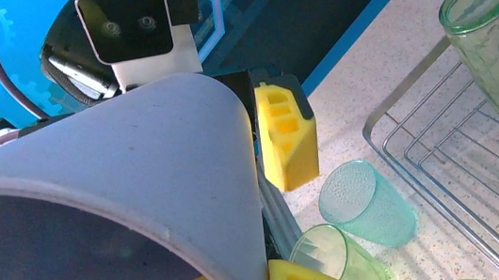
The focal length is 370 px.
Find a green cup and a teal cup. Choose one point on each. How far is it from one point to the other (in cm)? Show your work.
Green cup: at (325, 249), depth ≈ 39.1 cm
Teal cup: at (360, 202), depth ≈ 37.2 cm
Offset in the image plane ≈ 6.2 cm
Depth offset = 39.1 - 37.2 = 1.9 cm
Straight-line distance = sqrt(offset in the image plane^2 + depth offset^2) = sqrt(6.2^2 + 1.9^2) = 6.5 cm
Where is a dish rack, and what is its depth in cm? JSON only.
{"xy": [488, 174], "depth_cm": 38.8}
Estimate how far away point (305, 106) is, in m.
0.19
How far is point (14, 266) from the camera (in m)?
0.10
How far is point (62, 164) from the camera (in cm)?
6.0
